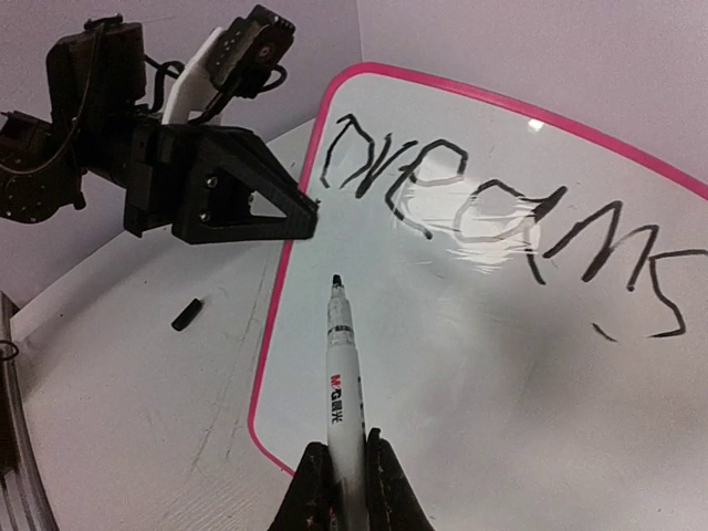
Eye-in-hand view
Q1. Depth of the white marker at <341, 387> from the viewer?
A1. ~0.097 meters

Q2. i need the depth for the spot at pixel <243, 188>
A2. ~0.220 meters

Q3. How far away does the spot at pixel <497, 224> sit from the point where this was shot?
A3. ~0.156 meters

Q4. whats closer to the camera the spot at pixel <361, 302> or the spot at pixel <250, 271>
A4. the spot at pixel <361, 302>

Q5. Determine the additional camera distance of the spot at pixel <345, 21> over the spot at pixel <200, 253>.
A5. ~0.136 meters

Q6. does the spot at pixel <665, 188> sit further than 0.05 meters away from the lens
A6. yes

